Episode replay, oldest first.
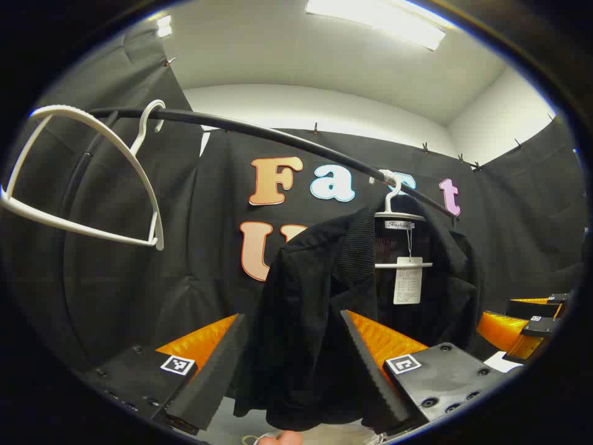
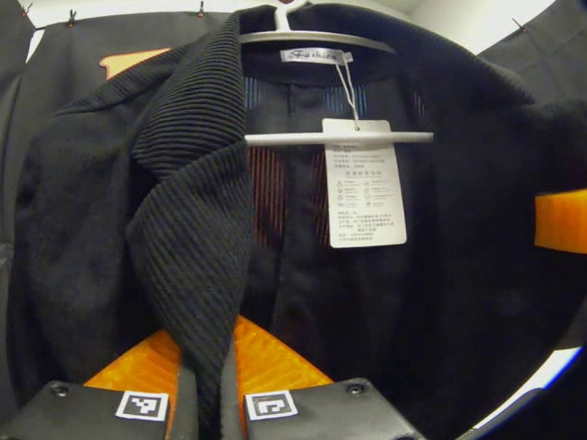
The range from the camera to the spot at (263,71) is 17.5 cm.
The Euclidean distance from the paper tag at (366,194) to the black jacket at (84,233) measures 16.0 cm.
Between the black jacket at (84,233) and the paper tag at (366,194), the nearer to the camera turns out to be the black jacket.
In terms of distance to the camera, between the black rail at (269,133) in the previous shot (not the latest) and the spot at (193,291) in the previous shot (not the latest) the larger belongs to the spot at (193,291) in the previous shot (not the latest).
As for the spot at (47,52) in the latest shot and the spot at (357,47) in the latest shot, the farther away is the spot at (47,52) in the latest shot.
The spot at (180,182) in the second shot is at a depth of 10.7 cm.
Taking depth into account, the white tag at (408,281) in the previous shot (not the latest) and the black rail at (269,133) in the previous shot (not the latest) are 33.7 cm apart.
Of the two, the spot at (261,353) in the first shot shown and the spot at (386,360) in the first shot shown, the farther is the spot at (261,353) in the first shot shown.
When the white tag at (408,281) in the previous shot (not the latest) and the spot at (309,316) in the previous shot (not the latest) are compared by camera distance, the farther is the white tag at (408,281) in the previous shot (not the latest).
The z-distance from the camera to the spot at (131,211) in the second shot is 12.2 cm.
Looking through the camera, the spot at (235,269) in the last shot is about 11.0 cm away.
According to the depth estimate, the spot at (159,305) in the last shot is 9.8 cm from the camera.
